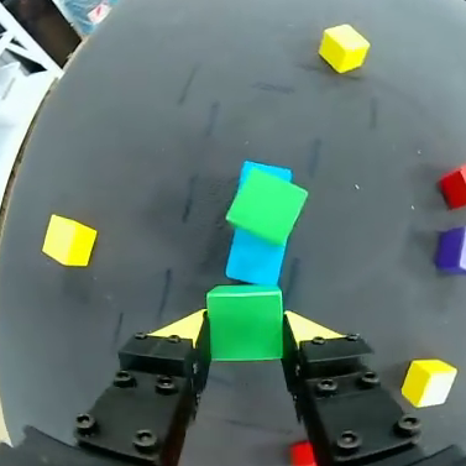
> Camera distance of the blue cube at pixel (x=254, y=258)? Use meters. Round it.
Around 0.15 meters
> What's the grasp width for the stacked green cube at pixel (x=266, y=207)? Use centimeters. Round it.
Around 3 centimeters
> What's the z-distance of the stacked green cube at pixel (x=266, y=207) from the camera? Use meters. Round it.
Around 0.12 meters
